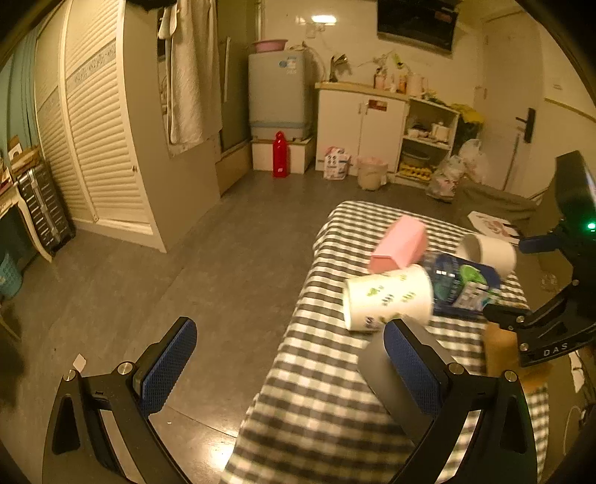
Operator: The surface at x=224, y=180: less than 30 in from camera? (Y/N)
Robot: N
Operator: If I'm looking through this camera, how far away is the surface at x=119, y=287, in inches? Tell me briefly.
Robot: 35.0 in, roughly.
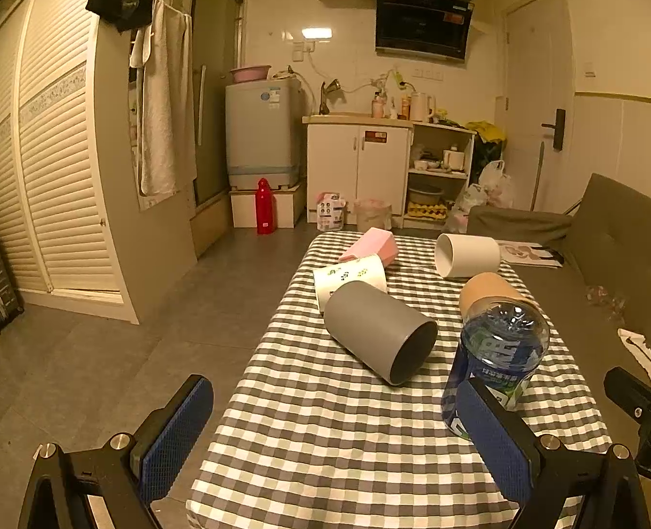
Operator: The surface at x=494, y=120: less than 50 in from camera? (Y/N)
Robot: N
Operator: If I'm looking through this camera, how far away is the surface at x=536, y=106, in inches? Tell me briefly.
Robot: 54.6 in, roughly.
